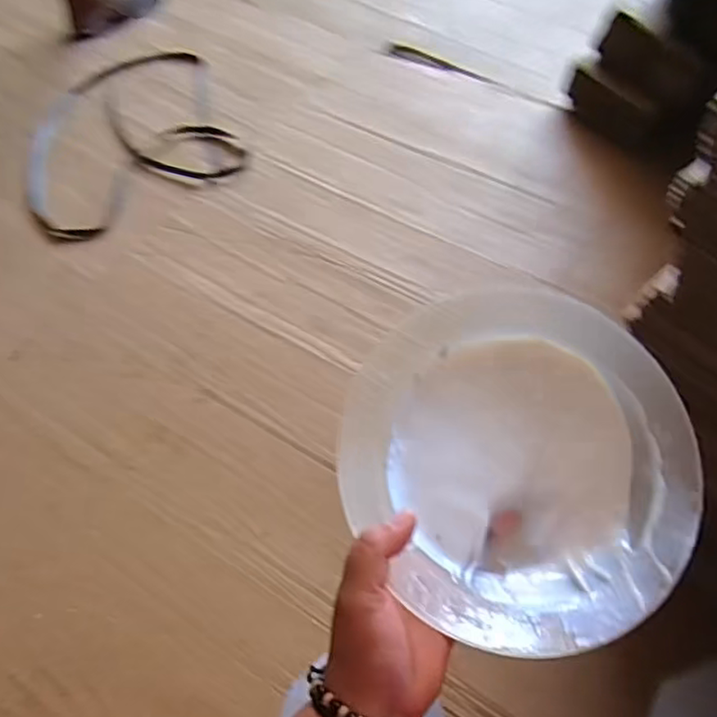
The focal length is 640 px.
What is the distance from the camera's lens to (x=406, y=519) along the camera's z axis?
338 mm

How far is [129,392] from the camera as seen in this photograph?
3.204ft

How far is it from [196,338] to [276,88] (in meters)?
0.586

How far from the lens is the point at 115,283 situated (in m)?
1.093

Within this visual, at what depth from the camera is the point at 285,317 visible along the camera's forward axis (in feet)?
3.434

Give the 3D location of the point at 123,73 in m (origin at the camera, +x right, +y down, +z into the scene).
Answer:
(-0.472, -0.569, 1.376)

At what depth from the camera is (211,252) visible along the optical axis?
1.121m

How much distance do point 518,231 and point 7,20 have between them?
1144 mm

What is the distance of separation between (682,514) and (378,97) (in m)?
1.110

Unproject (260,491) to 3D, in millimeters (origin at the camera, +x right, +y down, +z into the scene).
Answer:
(-136, 186, 884)

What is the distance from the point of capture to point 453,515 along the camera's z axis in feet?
1.267

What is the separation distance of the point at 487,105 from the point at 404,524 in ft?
3.561

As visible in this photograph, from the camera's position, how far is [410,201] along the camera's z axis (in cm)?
116.4

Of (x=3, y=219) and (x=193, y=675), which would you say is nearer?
(x=193, y=675)

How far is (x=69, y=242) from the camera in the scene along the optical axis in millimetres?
1139

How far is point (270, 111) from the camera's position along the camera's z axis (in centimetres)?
129.1

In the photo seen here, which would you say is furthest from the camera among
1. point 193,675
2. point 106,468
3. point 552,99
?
point 552,99

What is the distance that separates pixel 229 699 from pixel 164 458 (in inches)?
13.69

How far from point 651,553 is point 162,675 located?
0.638 meters

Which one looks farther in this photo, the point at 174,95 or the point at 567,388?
the point at 174,95

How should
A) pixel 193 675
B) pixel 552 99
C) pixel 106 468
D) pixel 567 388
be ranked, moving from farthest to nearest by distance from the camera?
pixel 552 99 → pixel 106 468 → pixel 193 675 → pixel 567 388

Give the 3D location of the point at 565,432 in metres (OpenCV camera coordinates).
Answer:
(0.134, 0.048, 0.404)

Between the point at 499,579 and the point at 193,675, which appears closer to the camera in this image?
the point at 499,579
